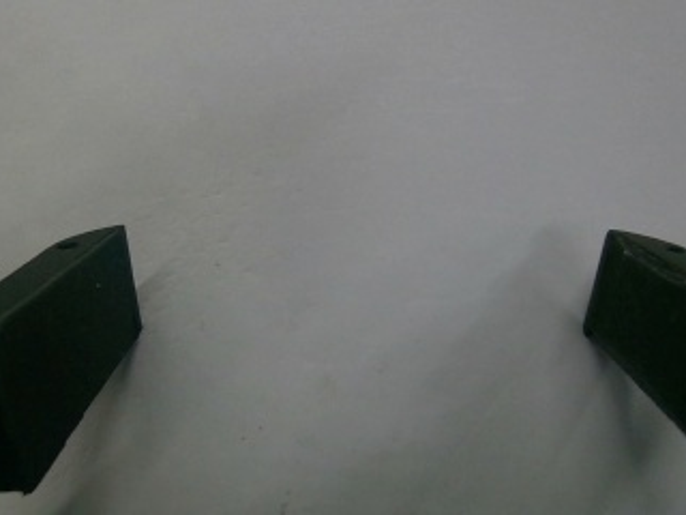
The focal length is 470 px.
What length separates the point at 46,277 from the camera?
2.56 inches

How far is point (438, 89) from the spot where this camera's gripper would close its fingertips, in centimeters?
5.3

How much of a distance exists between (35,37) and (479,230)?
0.428 feet

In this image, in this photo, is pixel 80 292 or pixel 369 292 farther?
pixel 369 292

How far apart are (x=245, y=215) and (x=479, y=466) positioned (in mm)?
71

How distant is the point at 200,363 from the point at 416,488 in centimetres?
4.8

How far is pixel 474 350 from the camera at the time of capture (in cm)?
9.6

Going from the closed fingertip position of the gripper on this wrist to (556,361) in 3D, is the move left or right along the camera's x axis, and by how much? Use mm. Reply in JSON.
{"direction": "right", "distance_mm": 36}

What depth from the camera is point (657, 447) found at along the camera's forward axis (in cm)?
9.0

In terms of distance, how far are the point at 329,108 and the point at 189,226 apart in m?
0.05

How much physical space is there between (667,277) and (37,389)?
90mm

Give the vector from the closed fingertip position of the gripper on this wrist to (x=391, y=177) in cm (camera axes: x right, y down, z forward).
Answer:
(0.4, -2.1, 0.1)

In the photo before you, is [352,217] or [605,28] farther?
[605,28]

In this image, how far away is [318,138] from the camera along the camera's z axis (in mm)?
117

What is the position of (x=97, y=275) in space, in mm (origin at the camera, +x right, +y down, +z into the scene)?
(-40, 3, 74)

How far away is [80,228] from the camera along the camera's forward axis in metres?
0.10

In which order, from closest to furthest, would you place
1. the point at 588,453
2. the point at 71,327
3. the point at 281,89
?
the point at 71,327, the point at 588,453, the point at 281,89

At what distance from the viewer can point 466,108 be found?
0.12m

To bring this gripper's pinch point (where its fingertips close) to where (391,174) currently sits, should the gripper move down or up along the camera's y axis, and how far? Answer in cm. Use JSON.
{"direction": "up", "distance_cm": 2.2}

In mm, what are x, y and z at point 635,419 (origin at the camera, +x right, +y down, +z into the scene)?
(58, 32, 92)

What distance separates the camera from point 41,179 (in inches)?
4.26

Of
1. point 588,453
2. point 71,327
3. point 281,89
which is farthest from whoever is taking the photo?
point 281,89

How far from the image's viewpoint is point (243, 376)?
0.09 m

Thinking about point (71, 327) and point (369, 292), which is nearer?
point (71, 327)

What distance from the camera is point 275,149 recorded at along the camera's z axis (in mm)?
115

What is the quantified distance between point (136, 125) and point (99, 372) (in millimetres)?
68

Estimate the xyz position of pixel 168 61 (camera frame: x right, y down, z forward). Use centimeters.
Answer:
(-4.8, -5.3, 12.5)
